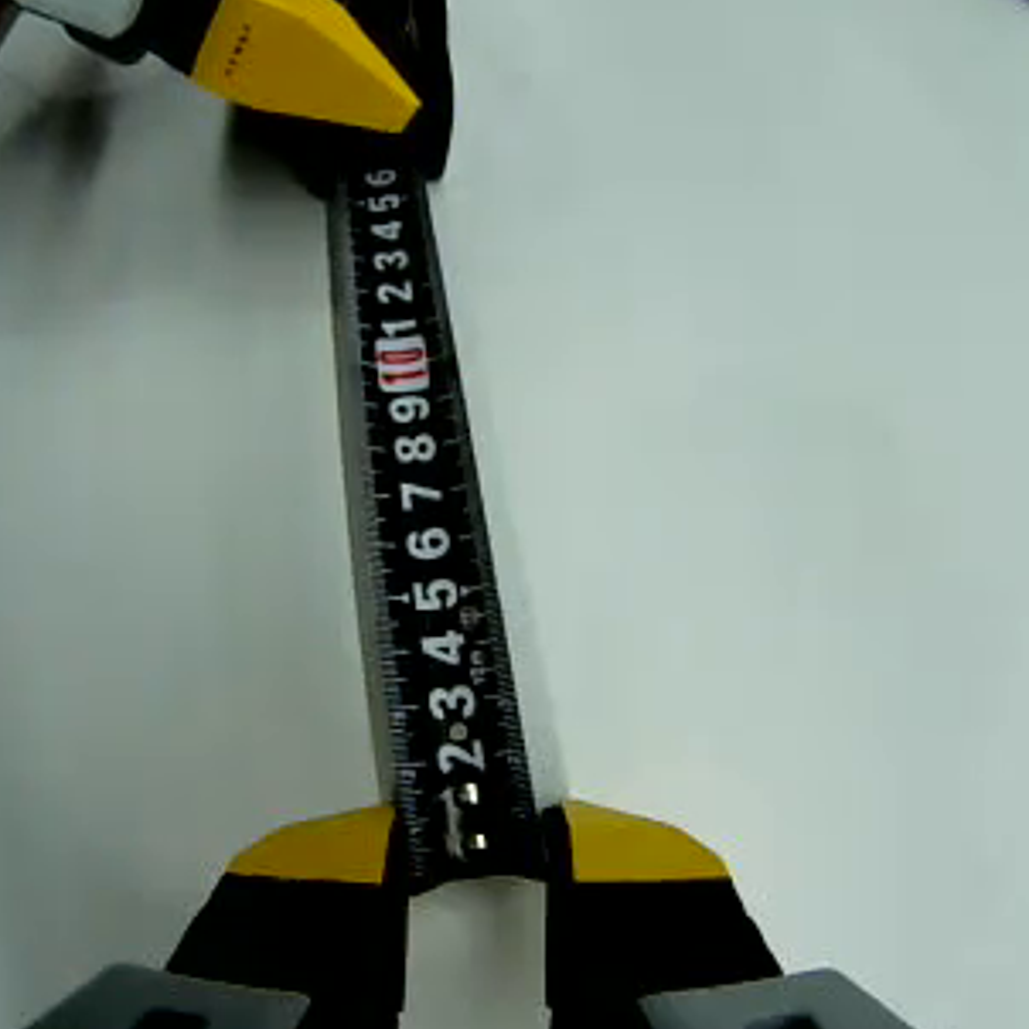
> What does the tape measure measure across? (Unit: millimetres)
24
